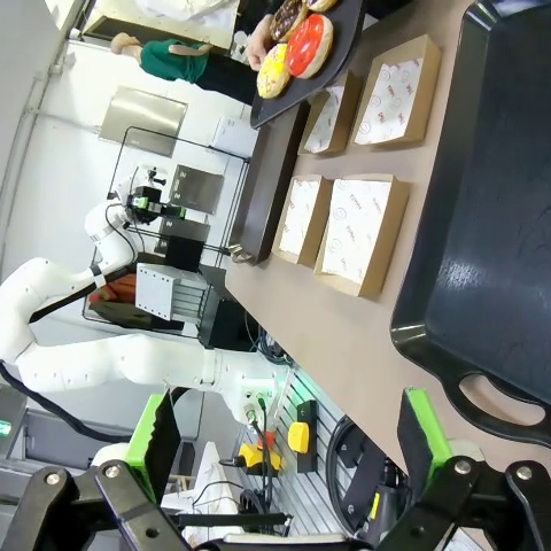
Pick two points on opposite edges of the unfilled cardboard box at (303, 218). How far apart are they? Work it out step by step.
True size ≈ 14.7 cm
Edge pixels: (291, 262), (316, 176)
Size in the image = √((316 - 291)² + (262 - 176)²) = 90 px
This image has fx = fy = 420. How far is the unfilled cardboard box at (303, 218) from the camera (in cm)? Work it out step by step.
Distance = focal length · true size / size in the image = 420 · 14.7 / 90 = 68.6 cm
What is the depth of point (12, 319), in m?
0.782
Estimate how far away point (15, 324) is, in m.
0.785
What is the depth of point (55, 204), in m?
3.744
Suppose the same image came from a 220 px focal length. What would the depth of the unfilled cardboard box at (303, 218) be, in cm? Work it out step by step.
Distance = focal length · true size / size in the image = 220 · 14.7 / 90 = 35.9 cm
